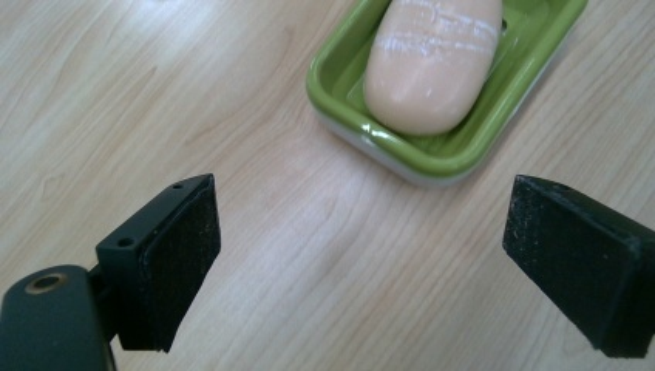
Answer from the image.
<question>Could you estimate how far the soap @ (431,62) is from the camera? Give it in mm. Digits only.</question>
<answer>155</answer>
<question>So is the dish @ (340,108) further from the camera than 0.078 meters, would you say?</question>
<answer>yes</answer>
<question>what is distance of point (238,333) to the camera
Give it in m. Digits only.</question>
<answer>0.178</answer>
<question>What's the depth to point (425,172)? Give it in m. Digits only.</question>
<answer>0.151</answer>
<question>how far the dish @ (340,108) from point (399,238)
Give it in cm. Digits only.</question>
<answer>7.3</answer>
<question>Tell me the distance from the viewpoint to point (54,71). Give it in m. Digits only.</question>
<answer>0.240</answer>
